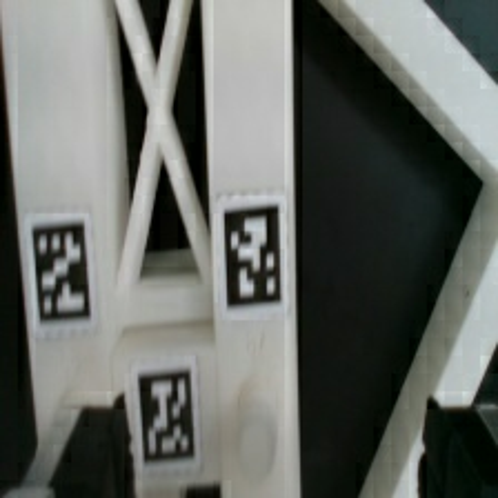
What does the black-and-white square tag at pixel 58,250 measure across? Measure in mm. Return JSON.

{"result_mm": 24}

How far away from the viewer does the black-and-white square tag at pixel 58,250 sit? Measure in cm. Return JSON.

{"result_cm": 13.1}

